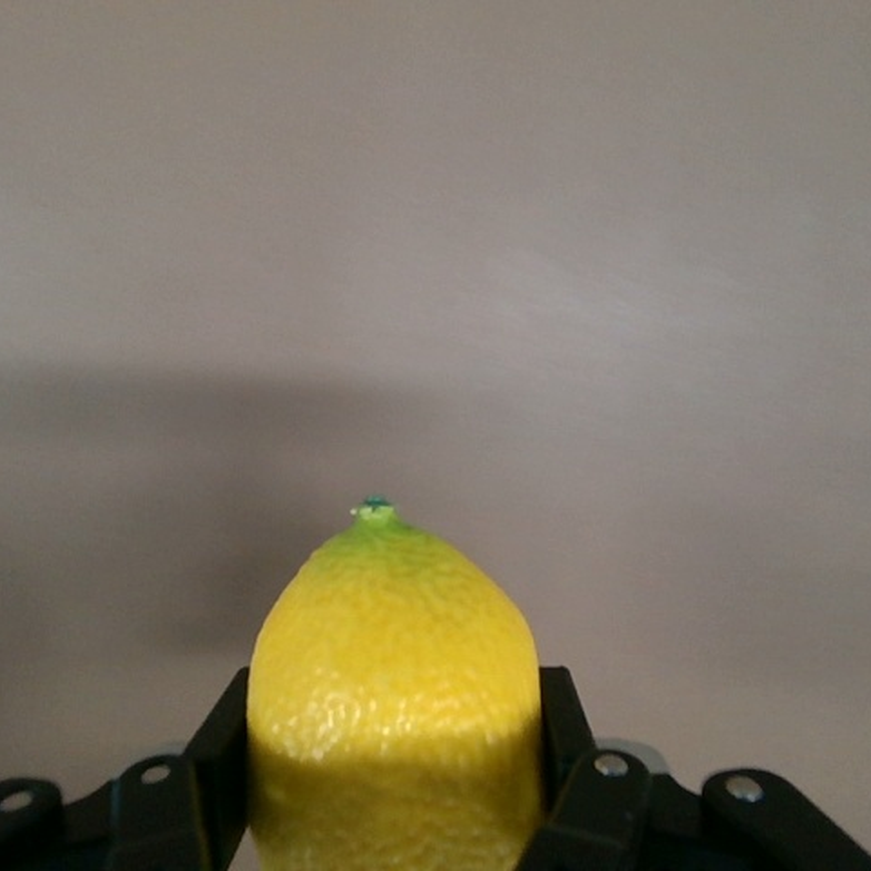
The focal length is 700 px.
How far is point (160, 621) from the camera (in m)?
0.328
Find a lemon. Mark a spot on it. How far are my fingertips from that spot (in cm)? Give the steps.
Where the fingertips would meet: pixel (404, 694), depth ≈ 16.4 cm
Lemon: pixel (396, 670), depth ≈ 12.8 cm
Ahead = object depth - fingertip depth = 12.8 - 16.4 = -3.6 cm
Right of the fingertips ≈ 0.1 cm
Down from the fingertips ≈ -1.7 cm
Distance = √(ahead² + right² + down²) = √((-3.6)² + 0.1² + (-1.7)²) = 4.0 cm
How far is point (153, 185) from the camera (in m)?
0.303
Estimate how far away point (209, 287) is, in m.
0.309
